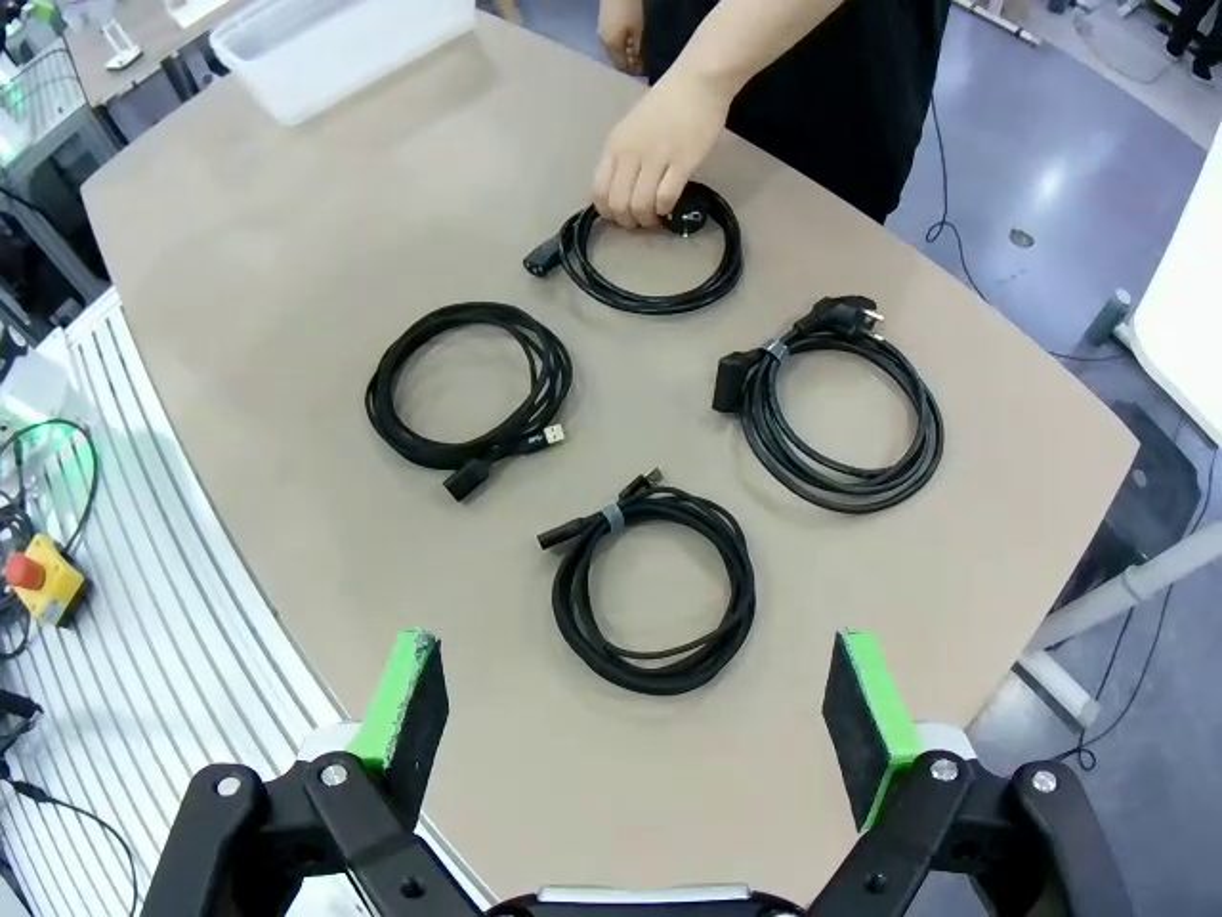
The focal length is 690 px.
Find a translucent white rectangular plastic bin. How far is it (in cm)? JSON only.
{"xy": [302, 56], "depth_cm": 62.0}
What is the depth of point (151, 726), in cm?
56.1
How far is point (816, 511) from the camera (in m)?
0.467
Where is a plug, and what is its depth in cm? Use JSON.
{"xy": [736, 363], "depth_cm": 48.3}
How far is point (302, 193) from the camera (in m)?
0.652
